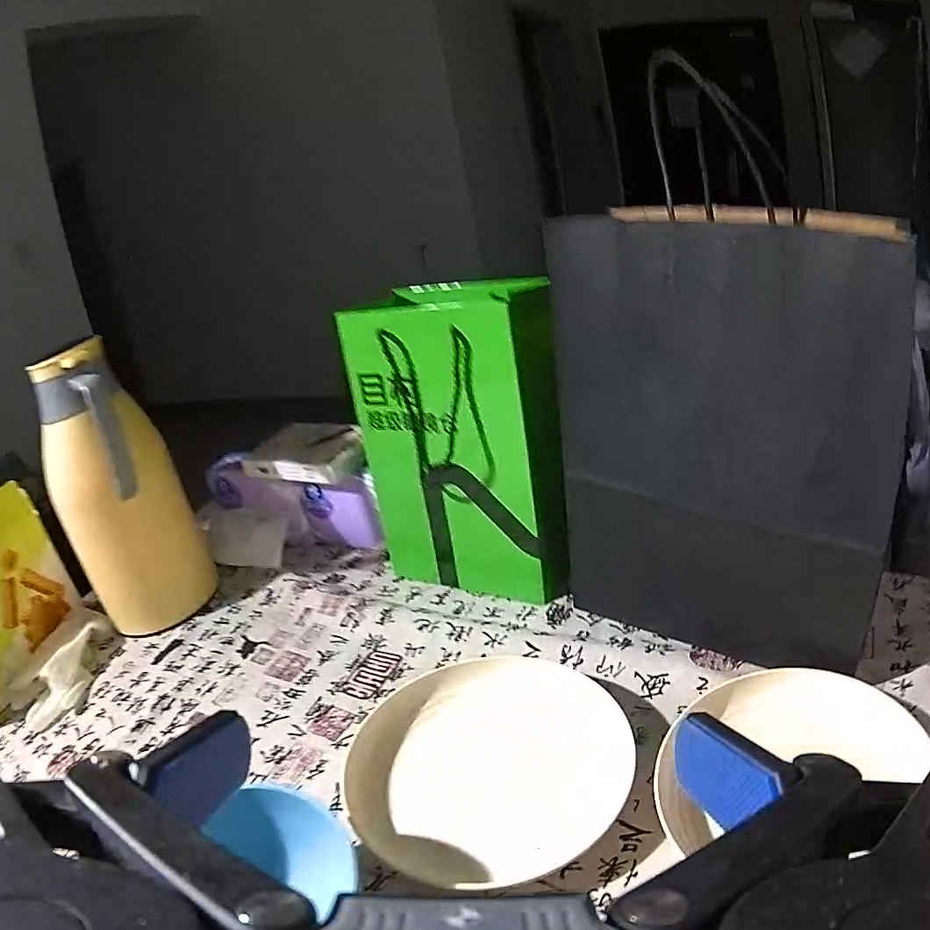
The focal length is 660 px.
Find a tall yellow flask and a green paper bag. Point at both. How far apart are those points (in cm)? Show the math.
Tall yellow flask: pixel (119, 502), depth ≈ 58.8 cm
Green paper bag: pixel (451, 371), depth ≈ 51.2 cm
Offset across the image ≈ 34.7 cm
Depth offset = 58.8 - 51.2 = 7.6 cm
Total distance = sqrt(offset across the image^2 + depth offset^2) = sqrt(34.7^2 + 7.6^2) = 35.5 cm
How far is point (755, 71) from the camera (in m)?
3.037
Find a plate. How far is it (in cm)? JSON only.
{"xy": [490, 771], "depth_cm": 45.0}
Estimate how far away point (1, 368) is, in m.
2.132
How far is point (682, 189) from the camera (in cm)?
369.6
